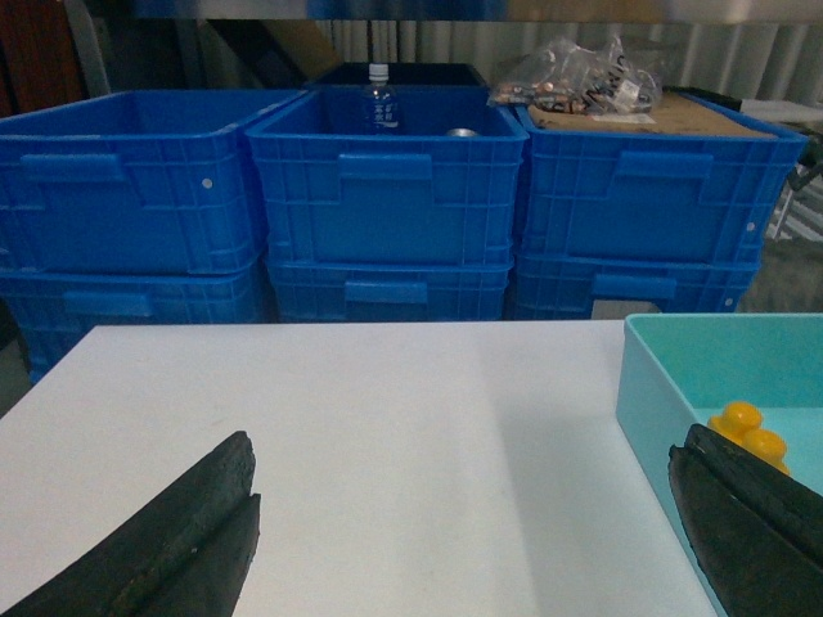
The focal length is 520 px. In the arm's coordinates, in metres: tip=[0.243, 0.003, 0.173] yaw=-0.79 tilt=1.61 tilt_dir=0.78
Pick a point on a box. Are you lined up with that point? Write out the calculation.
Box: at (643, 387)
Where the gripper would land if lowered vertically: below the picture
Offset right in the picture ≈ 0.166 m
Offset up in the picture ≈ 0.257 m
Picture right, in the arm's axes = (cos(yaw), sin(yaw)) = (cos(-0.79), sin(-0.79)) = (0.704, -0.710)
Picture up, in the arm's axes = (-sin(yaw), cos(yaw)) = (0.710, 0.704)
Move = offset right × picture right + offset up × picture up = 0.166 × (0.704, -0.710) + 0.257 × (0.710, 0.704) = (0.299, 0.063) m
Target = tip + move = (0.243, 0.003) + (0.299, 0.063) = (0.542, 0.066) m
Length of the move = √(0.299² + 0.063²) = 0.306 m
Lined up (within 0.02 m)? 0.306 ≥ 0.02, so no
